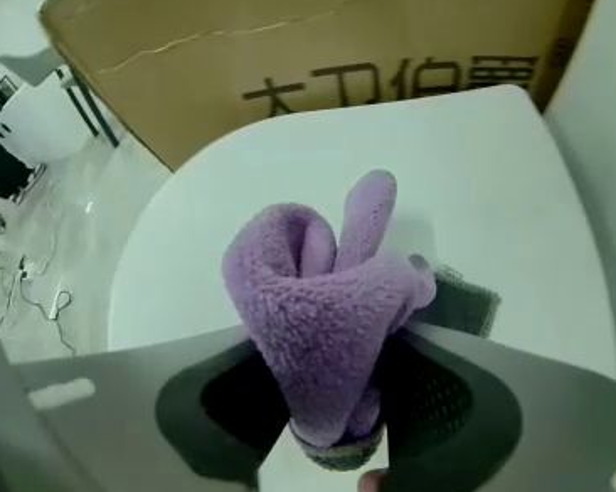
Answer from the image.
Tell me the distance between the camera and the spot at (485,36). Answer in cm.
about 15.2 centimetres
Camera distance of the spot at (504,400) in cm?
about 4.9 centimetres
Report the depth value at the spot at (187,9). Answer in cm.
about 16.9 centimetres
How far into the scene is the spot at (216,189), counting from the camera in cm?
about 26.8 centimetres
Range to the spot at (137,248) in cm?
about 27.1 centimetres
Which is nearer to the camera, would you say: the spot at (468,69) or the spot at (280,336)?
the spot at (280,336)
